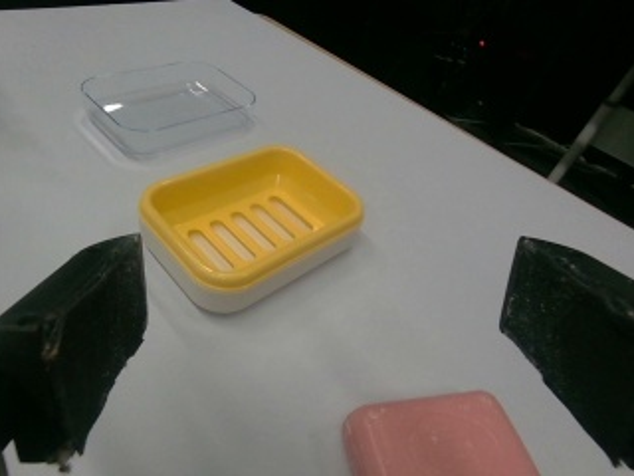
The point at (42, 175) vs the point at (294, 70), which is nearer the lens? The point at (42, 175).
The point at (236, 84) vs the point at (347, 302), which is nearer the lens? The point at (347, 302).
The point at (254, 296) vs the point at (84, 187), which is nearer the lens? The point at (254, 296).
